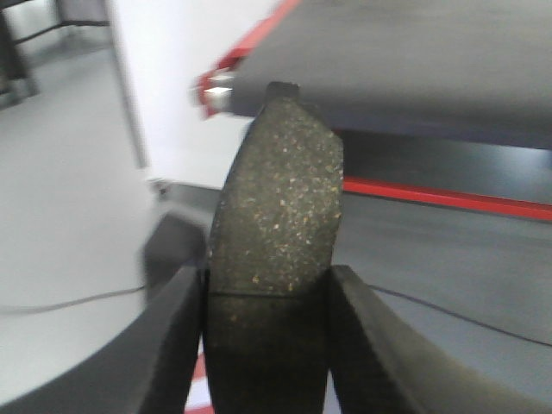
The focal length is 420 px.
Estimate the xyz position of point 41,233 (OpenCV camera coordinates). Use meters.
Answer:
(-0.916, 0.181, 1.752)

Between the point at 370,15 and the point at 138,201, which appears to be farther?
the point at 138,201

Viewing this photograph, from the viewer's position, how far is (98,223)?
5.846 feet

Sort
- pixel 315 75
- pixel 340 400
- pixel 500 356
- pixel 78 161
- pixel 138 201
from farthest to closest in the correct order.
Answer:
pixel 78 161, pixel 138 201, pixel 500 356, pixel 315 75, pixel 340 400

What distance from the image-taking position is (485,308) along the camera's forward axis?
1368 millimetres

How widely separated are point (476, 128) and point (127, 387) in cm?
77.0

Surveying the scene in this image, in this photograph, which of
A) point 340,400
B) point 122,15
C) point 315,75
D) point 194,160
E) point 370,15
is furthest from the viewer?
point 194,160

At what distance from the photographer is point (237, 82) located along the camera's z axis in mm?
872

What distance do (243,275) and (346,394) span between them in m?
0.037

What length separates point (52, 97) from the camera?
2883 millimetres

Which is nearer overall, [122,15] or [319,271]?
[319,271]

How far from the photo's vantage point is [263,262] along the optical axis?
0.111 metres

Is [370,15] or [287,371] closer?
[287,371]

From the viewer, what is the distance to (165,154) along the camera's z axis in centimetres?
172.2

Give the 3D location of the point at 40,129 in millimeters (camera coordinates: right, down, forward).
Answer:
(-1316, -346, 2507)

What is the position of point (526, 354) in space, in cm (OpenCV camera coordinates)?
(75.2, 47.7, 123.7)

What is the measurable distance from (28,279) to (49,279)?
74 millimetres

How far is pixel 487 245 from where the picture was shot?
1.586m

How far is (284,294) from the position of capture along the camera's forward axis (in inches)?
4.40

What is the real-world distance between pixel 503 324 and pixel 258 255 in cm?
146.5

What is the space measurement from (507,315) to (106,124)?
219.6 centimetres

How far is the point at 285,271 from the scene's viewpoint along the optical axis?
0.367 ft

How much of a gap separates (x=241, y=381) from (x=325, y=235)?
44mm
